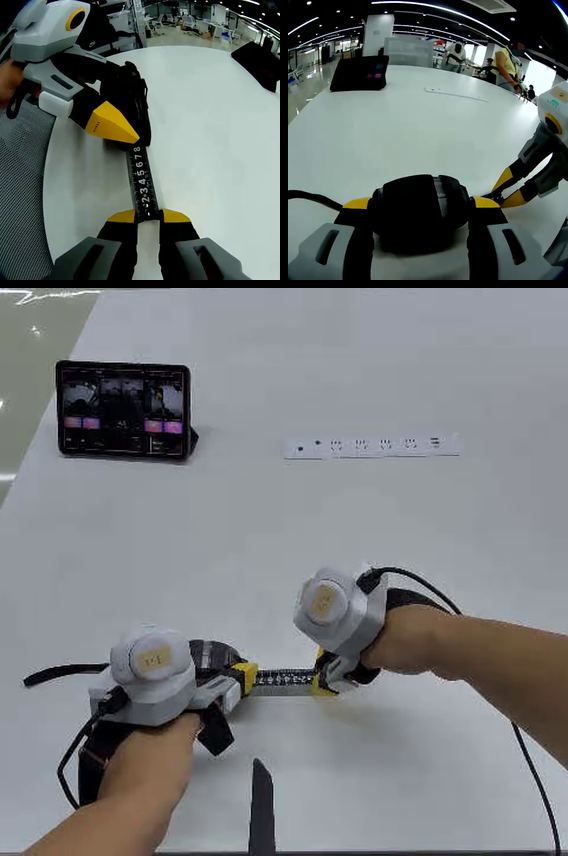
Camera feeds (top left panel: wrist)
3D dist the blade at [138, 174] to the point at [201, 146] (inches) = 3.6
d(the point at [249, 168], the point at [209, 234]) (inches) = 4.2
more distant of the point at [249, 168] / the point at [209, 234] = point at [249, 168]
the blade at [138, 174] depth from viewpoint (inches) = 4.8
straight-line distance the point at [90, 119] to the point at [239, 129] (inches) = 8.2
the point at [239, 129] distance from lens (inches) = 5.9
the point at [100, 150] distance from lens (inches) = 6.8
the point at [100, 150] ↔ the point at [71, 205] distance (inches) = 3.7
